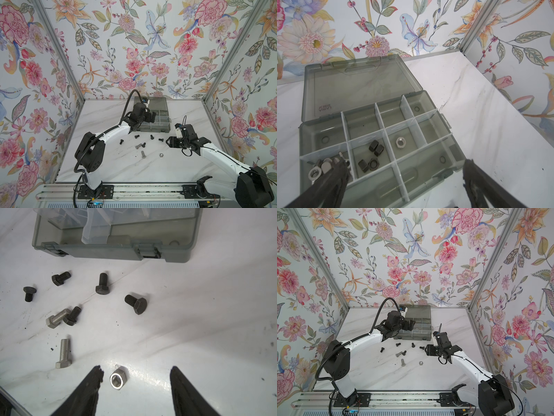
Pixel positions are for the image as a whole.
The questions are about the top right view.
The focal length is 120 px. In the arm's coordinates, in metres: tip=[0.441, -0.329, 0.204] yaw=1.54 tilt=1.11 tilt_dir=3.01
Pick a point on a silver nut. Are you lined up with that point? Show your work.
Silver nut: at (400, 142)
Going straight down, the gripper lands at: (385, 182)
Error right in the image ≈ 0.030 m
Error up in the image ≈ 0.077 m
Image right, in the arm's axes = (cos(yaw), sin(yaw)) = (cos(1.54), sin(1.54)) = (0.031, 1.000)
Image up, in the arm's axes = (-sin(yaw), cos(yaw)) = (-1.000, 0.031)
Move = error right × image right + error up × image up = 0.030 × (0.031, 1.000) + 0.077 × (-1.000, 0.031) = (-0.076, 0.032) m
Goal = tip + move = (0.441, -0.329) + (-0.076, 0.032) = (0.365, -0.297) m
Length of the move = √((-0.076)² + 0.032²) = 0.082 m
Lined up (within 0.02 m)? 0.082 ≥ 0.02, so no
